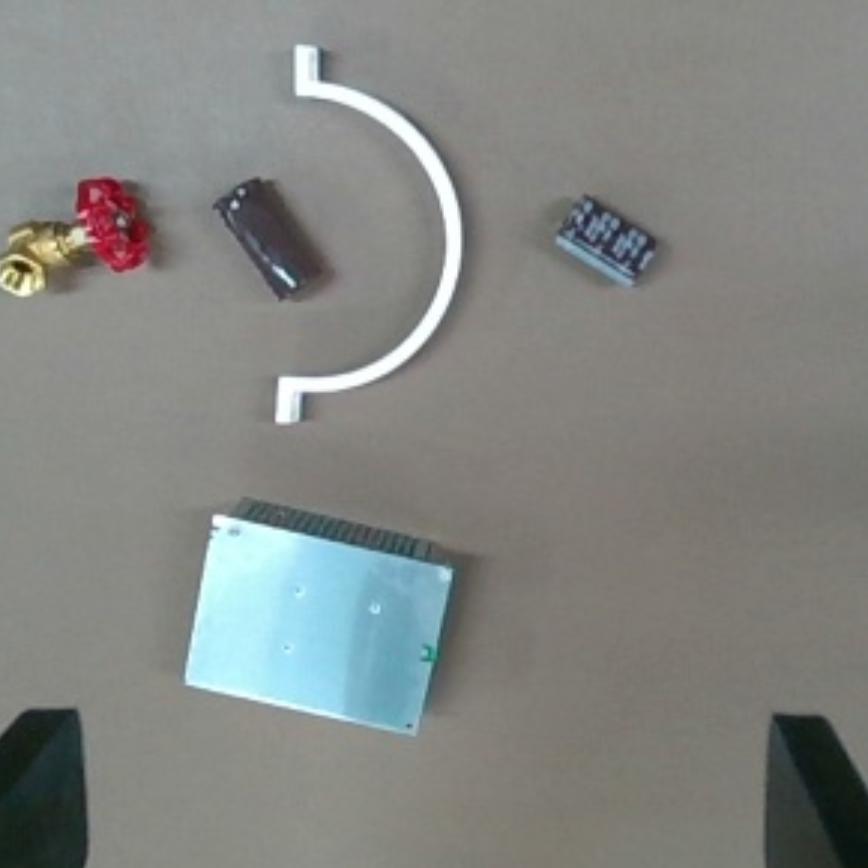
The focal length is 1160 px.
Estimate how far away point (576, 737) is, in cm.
66.2
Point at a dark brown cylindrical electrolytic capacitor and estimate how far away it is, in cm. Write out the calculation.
Location: (258, 219)
Edge pixels: (237, 187), (305, 289)
Size in the image = sqrt((305 - 237)^2 + (289 - 187)^2) = 123 px
Actual size ≈ 6.4 cm
Distance = focal length * actual size / size in the image = 1160 * 6.4 / 123 = 60.4 cm
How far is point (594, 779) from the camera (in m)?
0.666
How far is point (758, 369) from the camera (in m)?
0.630
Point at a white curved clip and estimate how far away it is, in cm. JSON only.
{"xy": [291, 387], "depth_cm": 61.8}
